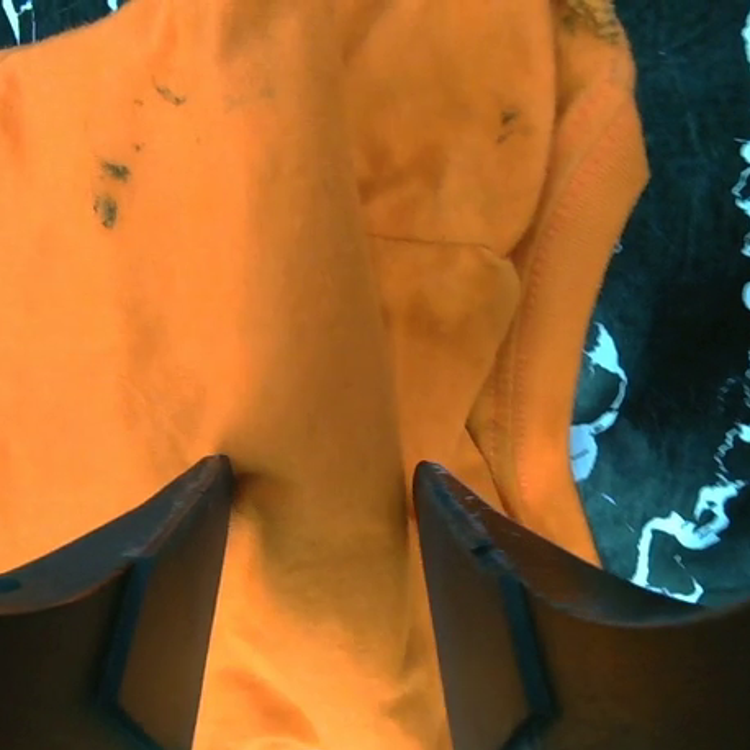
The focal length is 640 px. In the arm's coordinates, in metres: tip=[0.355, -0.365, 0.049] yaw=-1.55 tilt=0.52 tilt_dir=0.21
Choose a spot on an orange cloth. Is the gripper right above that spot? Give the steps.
Orange cloth: at (297, 238)
Where the gripper would land: (321, 481)
Offset right in the image ≈ -0.004 m
Offset up in the image ≈ 0.056 m
Image right, in the arm's axes = (cos(yaw), sin(yaw)) = (cos(-1.55), sin(-1.55)) = (0.021, -1.000)
Image up, in the arm's axes = (-sin(yaw), cos(yaw)) = (1.000, 0.021)
Move = offset right × image right + offset up × image up = -0.004 × (0.021, -1.000) + 0.056 × (1.000, 0.021) = (0.056, 0.005) m
Target = tip + move = (0.355, -0.365) + (0.056, 0.005) = (0.411, -0.360) m
Distance to move = √(0.056² + 0.005²) = 0.056 m
Lined up (within 0.02 m)? 0.056 ≥ 0.02, so no
